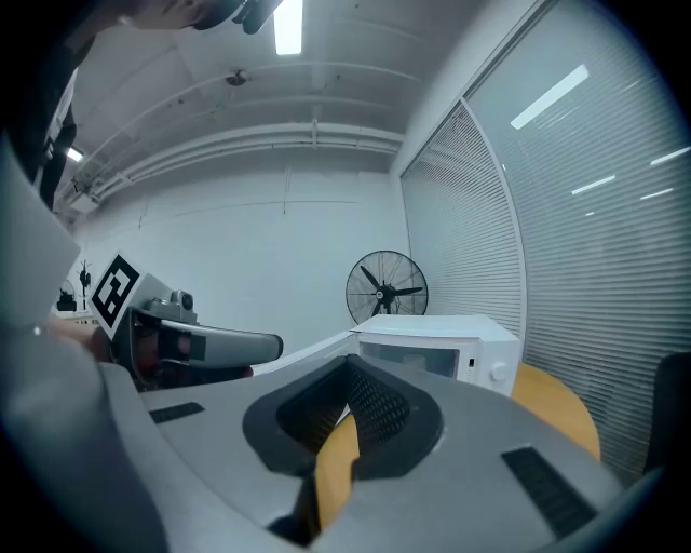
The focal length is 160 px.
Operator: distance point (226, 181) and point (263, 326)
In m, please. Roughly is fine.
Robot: 1.9 metres
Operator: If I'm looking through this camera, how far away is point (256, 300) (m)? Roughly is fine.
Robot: 1.6 metres
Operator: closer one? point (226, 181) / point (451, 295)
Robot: Point (451, 295)
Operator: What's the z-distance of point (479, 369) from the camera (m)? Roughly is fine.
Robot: 0.3 metres
